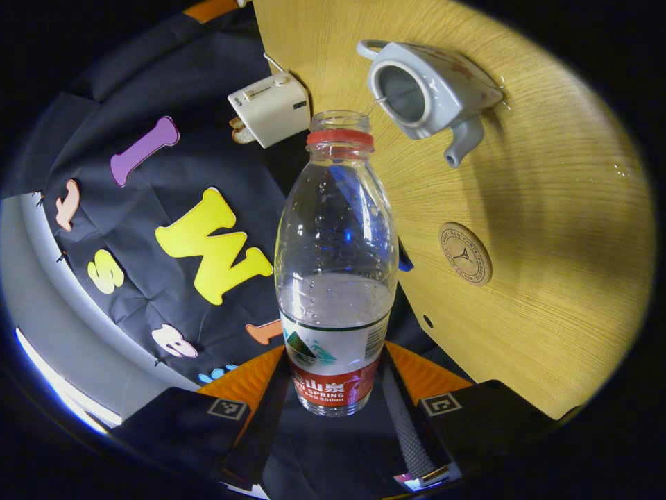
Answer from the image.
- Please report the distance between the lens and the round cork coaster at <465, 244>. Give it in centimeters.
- 27.1 centimeters.
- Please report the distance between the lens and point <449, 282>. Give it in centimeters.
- 38.9 centimeters.
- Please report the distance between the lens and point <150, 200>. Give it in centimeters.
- 53.4 centimeters.
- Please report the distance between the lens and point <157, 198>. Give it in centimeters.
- 53.8 centimeters.
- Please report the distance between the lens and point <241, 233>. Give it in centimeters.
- 61.8 centimeters.
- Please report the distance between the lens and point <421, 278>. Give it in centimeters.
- 52.5 centimeters.
